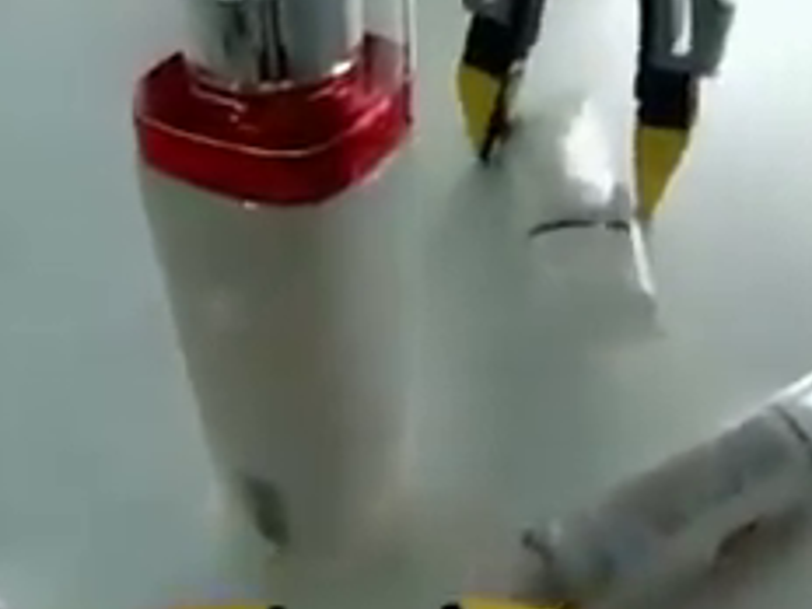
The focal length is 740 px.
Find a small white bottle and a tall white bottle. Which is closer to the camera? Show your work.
Small white bottle: pixel (666, 523), depth ≈ 15.7 cm
Tall white bottle: pixel (274, 120), depth ≈ 10.4 cm
Depths: 10.4 < 15.7
Closer: tall white bottle
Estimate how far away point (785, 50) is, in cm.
44.6
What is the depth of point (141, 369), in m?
0.233
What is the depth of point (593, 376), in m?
0.228
